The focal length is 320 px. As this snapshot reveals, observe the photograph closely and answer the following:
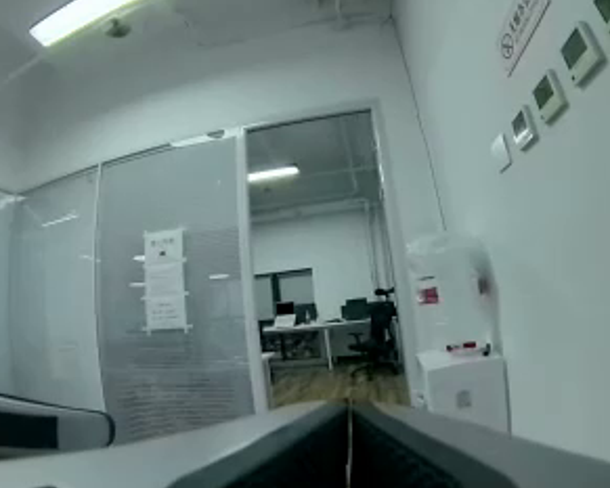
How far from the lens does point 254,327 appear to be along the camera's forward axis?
194.0 cm

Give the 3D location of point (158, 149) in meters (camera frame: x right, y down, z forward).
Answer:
(-1.151, -0.730, 2.355)

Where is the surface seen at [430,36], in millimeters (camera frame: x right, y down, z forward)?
(563, -987, 1260)

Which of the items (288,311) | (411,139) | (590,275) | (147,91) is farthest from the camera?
(288,311)

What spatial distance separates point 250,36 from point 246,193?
4.576 ft

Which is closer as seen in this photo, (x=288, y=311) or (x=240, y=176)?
(x=240, y=176)

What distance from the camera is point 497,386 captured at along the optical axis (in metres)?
0.908

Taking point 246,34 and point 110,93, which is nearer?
point 246,34

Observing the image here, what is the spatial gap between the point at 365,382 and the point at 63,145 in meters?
4.397

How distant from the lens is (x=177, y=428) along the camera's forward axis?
6.384 feet

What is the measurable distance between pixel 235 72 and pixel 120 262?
1.692 m

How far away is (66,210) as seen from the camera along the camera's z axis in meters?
2.519

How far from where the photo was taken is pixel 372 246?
15.021 feet

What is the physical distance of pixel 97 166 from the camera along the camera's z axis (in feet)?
8.206

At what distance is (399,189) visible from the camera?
1.841 meters

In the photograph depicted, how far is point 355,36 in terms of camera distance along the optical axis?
2.138 metres

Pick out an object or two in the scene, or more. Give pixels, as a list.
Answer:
- glass partition (166,308)

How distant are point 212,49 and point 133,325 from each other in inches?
89.42
